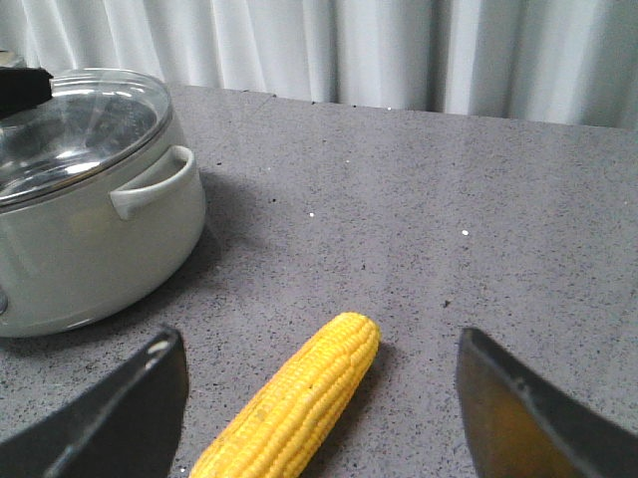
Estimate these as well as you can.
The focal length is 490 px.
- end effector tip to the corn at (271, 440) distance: 0.175 m
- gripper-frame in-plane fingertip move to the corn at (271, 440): left: 0.027 m and down: 0.131 m
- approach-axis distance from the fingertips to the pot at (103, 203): 0.233 m
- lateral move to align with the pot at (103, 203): left: 0.152 m
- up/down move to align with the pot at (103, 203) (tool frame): down: 0.034 m
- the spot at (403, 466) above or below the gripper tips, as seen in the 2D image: below
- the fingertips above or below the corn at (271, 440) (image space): above
